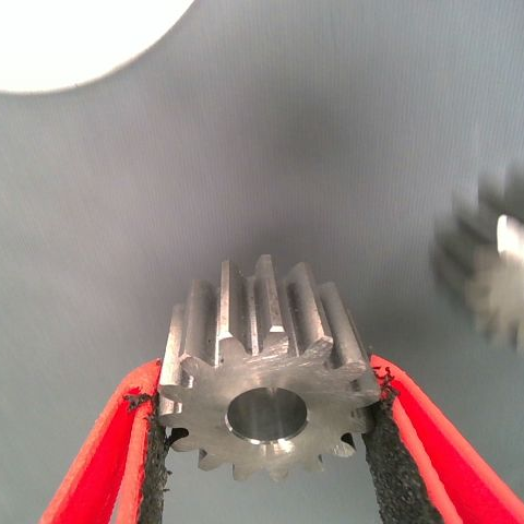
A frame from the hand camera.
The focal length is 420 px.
Pushing the small spur gear seen at (502, 257) from its right side in the image, would it travel toward the edge or the middle of the photo?
[A] the middle [B] the edge
-> [A] the middle
Would denying that the larger gear seen at (269, 382) is to the left of the small spur gear seen at (502, 257) be a mistake?
[A] yes [B] no
-> [A] yes
If rows were numbered upward starting from the bottom edge, which of the small spur gear seen at (502, 257) or the larger gear seen at (269, 382) would be in a higher-numbered row?
[A] the larger gear [B] the small spur gear
-> [B] the small spur gear
If the only one of the larger gear seen at (269, 382) and the small spur gear seen at (502, 257) left unmoved is the one nearest the lens, is the small spur gear seen at (502, 257) left unmoved?
[A] no [B] yes
-> [A] no
Suppose you skip the larger gear seen at (269, 382) except when it is farther from the camera than the small spur gear seen at (502, 257). Do you skip the larger gear seen at (269, 382)?
[A] yes [B] no
-> [A] yes
